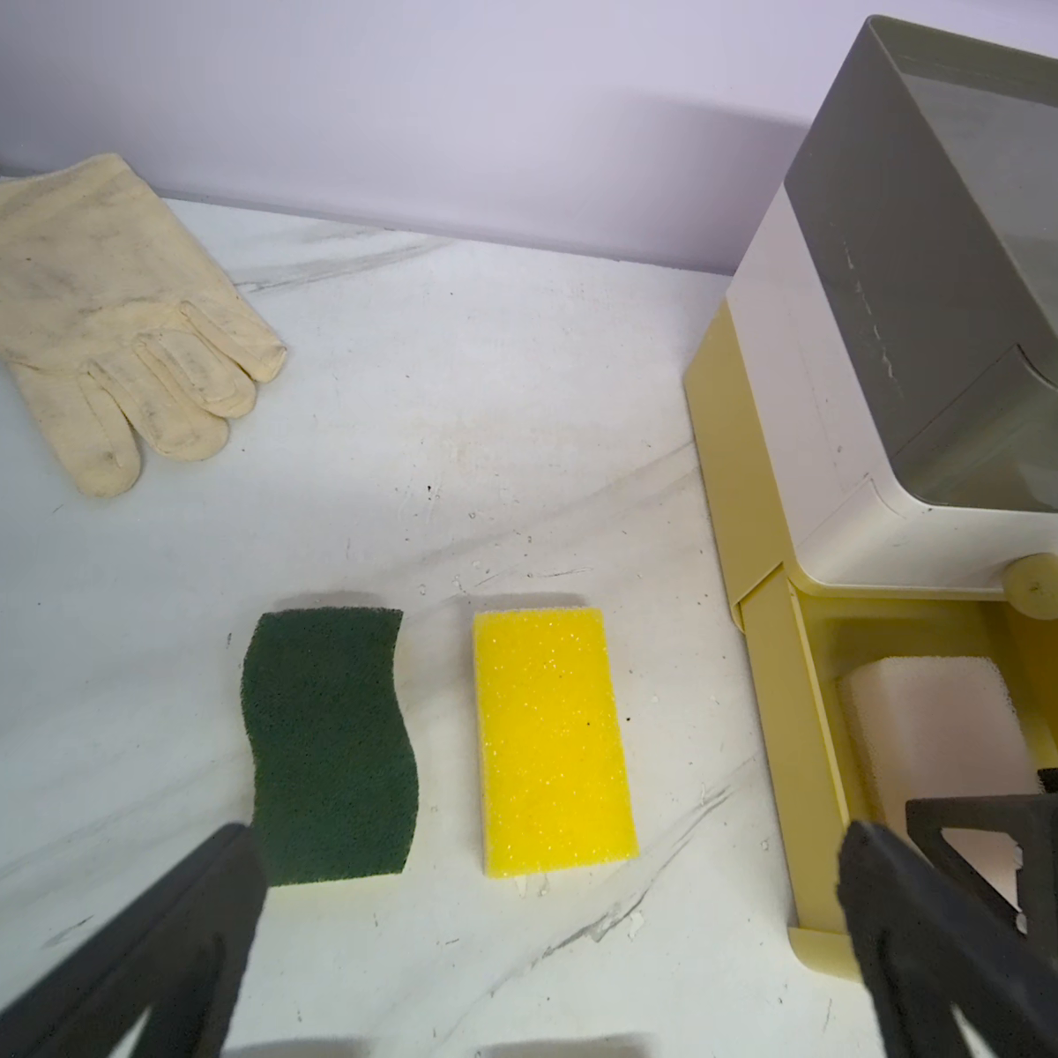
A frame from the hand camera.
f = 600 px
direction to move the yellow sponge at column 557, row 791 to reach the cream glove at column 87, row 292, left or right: left
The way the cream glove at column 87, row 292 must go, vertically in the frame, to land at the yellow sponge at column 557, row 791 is down.
